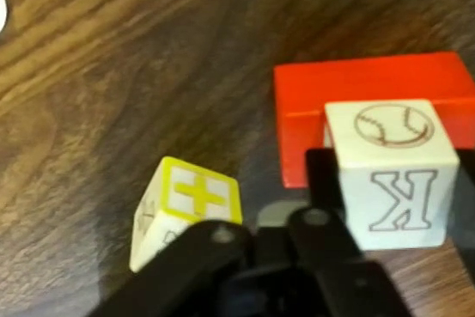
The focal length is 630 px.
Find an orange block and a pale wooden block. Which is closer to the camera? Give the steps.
Orange block: pixel (377, 78), depth ~ 19.0 cm
Pale wooden block: pixel (400, 214), depth ~ 16.1 cm
Comparison: 16.1 < 19.0
Answer: pale wooden block
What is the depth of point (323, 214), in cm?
12.7
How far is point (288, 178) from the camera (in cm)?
19.5
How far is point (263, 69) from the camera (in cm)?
20.4
